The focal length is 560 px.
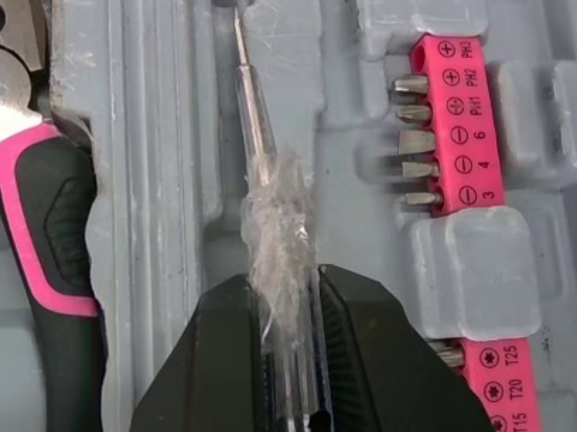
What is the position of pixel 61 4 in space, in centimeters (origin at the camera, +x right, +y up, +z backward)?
(-5.5, 5.2, -13.2)

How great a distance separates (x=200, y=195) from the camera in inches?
5.02

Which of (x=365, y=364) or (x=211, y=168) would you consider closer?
(x=365, y=364)

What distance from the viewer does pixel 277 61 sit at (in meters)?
0.138

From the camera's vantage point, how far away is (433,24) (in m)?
0.147

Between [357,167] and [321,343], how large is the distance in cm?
6.9

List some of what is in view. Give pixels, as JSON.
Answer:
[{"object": "clear-handled screwdriver", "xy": [256, 141]}]

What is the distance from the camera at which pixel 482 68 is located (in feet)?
0.485

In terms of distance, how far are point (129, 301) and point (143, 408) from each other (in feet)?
0.188

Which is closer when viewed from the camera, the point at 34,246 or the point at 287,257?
the point at 287,257

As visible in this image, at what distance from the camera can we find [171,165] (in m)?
0.125

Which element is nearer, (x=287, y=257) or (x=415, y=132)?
(x=287, y=257)

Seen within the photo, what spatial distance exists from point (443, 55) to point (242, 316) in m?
0.099

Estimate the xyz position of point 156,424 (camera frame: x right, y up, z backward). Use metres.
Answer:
(-0.015, -0.024, -0.062)

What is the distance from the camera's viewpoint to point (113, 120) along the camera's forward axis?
0.416 feet

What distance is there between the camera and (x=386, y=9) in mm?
147

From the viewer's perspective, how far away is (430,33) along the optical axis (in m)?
0.147

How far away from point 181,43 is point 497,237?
0.293 feet
